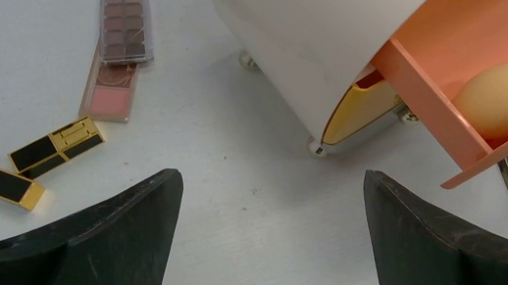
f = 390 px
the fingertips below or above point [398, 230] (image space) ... Above.
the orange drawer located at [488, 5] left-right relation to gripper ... Right.
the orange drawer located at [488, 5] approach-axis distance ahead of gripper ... 0.17 meters.
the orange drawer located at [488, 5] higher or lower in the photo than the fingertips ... Higher.
